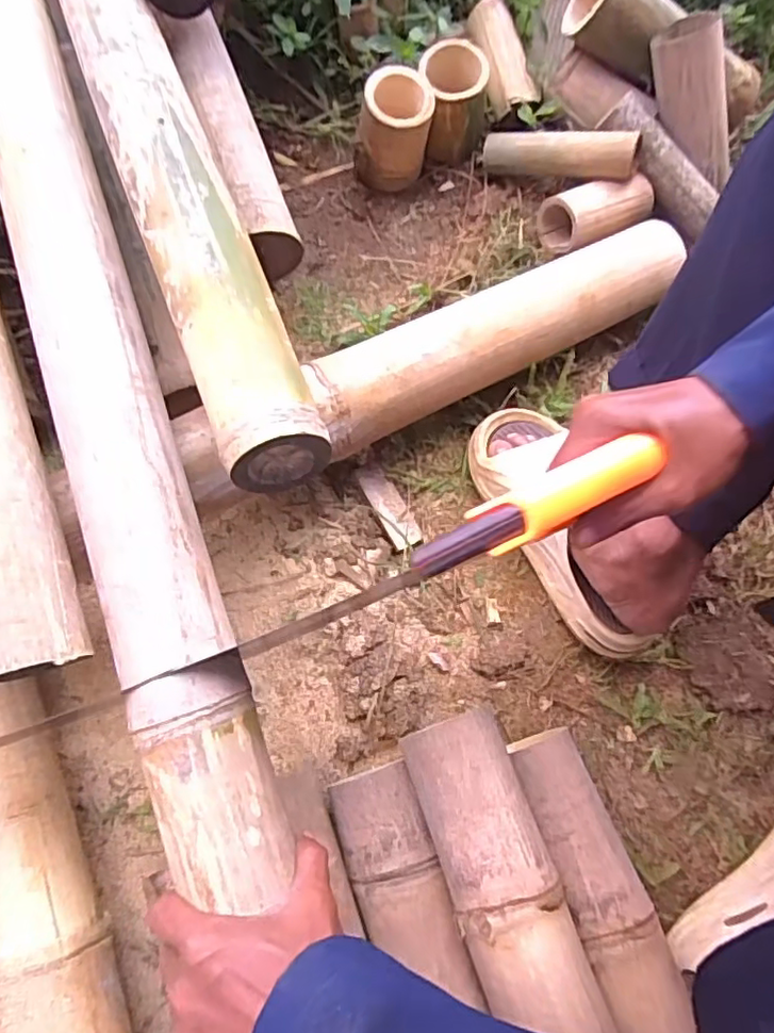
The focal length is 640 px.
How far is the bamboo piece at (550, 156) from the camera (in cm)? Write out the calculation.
Endpoints: (481, 157), (636, 156)
Physical size ≈ 18.1 cm
Apparent size = √((636 − 481)² + (157 − 156)²) = 155 px
Distance = focal length × physical size / apparent size = 640 × 18.1 / 155 = 74.7 cm
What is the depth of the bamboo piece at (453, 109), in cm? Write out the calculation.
Endpoints: (453, 38), (453, 165)
Physical size ≈ 15.5 cm
Apparent size = 165 − 38 = 127 px
Distance = focal length × physical size / apparent size = 640 × 15.5 / 127 = 78.1 cm
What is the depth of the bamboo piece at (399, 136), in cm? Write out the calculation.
Endpoints: (403, 65), (381, 192)
Physical size ≈ 15.2 cm
Apparent size = √((403 − 381)² + (192 − 65)²) = 129 px
Distance = focal length × physical size / apparent size = 640 × 15.2 / 129 = 75.4 cm
